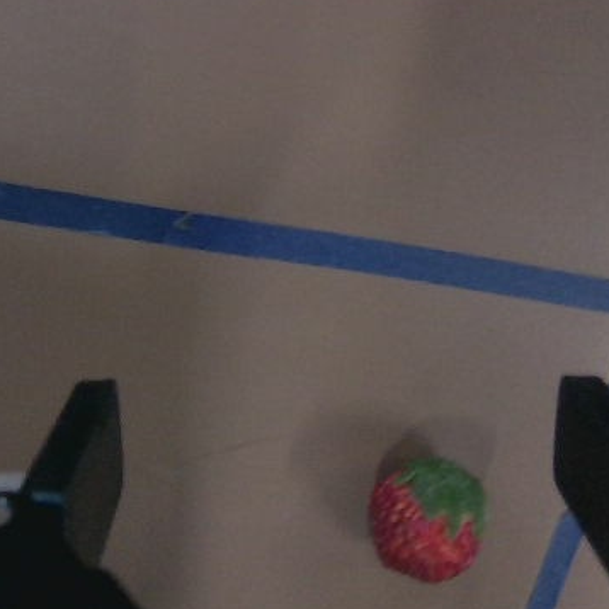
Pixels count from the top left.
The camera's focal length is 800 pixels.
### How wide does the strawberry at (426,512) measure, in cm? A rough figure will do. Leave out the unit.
3

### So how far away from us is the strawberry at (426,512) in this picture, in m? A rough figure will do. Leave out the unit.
0.21

